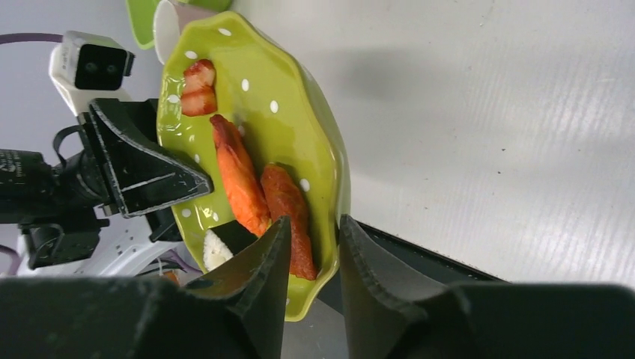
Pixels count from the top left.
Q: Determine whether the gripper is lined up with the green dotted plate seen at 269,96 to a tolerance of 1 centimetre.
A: No
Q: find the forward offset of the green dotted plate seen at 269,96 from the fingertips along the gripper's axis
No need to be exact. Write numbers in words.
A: Seven centimetres
